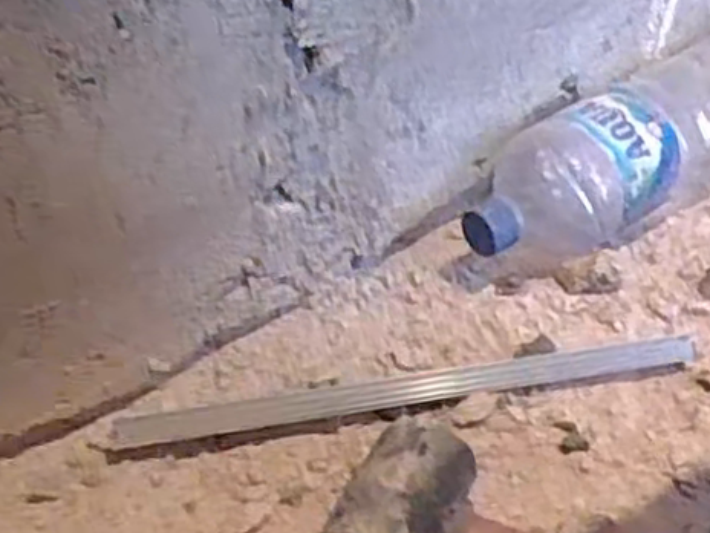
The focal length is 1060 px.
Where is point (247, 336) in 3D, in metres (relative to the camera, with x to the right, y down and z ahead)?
(-0.060, 0.039, 0.611)

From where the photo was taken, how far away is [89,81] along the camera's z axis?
449mm

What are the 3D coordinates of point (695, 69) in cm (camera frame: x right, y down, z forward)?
(23.5, -13.7, 70.9)

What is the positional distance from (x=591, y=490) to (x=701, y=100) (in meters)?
0.297

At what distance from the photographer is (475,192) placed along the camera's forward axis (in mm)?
679

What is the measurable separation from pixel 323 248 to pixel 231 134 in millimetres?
120

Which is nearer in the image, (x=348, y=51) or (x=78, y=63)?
(x=78, y=63)

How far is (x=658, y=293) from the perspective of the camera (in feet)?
2.148

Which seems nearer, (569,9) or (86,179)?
(86,179)

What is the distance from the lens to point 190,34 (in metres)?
0.467

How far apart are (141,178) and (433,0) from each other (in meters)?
0.183

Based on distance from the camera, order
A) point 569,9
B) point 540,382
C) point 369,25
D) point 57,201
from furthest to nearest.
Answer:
point 569,9 → point 540,382 → point 369,25 → point 57,201

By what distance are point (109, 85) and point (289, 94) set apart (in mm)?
101

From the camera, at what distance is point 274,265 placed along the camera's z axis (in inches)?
23.46

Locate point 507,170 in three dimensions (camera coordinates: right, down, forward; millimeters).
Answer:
(97, -61, 670)

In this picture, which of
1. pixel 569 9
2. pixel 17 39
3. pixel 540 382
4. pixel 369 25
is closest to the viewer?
pixel 17 39

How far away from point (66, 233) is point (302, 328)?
0.175 metres

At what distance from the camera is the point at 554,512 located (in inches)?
21.22

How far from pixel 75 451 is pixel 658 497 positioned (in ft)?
0.988

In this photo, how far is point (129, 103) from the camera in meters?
0.467

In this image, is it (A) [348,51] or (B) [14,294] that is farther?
(A) [348,51]

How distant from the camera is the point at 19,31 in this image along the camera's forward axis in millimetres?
415

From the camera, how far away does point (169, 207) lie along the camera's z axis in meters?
0.518
